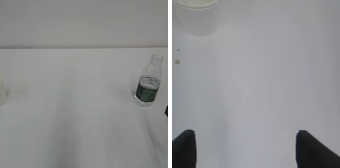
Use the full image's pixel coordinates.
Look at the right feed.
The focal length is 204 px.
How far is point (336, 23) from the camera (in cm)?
37.1
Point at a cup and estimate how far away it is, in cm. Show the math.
Pixel: (197, 16)
Endpoints: (178, 17), (218, 17)
Apparent size = 218 − 178 = 40 px
Physical size ≈ 5.6 cm
Depth = focal length × physical size / apparent size = 204 × 5.6 / 40 = 28.6 cm
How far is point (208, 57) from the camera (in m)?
0.325
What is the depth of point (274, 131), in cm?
31.5
